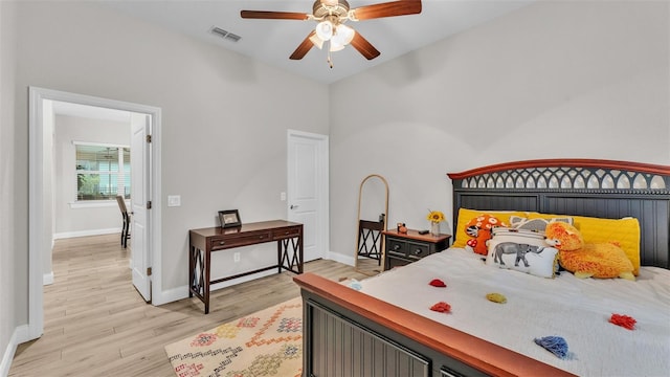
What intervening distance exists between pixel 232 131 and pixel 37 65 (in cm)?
179

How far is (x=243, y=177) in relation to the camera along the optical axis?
12.5ft

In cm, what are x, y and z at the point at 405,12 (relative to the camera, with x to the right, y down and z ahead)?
(50, -126, 202)

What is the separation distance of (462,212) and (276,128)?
8.96 ft

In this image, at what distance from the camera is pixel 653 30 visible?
217 centimetres

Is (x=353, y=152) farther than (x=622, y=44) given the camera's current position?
Yes

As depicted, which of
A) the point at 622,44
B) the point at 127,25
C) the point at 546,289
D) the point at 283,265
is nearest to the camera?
the point at 546,289

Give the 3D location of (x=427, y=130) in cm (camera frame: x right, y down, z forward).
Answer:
(115, -72, 353)

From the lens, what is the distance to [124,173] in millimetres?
7484

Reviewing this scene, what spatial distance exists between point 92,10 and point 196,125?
1.33m

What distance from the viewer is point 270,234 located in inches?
139

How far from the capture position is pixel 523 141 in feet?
9.11

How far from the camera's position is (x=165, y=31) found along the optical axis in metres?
3.13

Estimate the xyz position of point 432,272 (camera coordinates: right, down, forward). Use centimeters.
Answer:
(70, 61, 203)

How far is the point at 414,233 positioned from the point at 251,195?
2.19 meters

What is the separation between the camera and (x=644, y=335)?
3.96 ft

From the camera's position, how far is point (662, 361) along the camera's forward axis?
1033 mm

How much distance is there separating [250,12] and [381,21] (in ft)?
4.87

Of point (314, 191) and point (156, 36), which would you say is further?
point (314, 191)

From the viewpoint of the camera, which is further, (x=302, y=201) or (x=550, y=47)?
(x=302, y=201)

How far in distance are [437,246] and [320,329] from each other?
192cm

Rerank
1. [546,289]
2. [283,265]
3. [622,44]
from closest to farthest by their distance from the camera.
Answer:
1. [546,289]
2. [622,44]
3. [283,265]

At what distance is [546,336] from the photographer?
120 cm
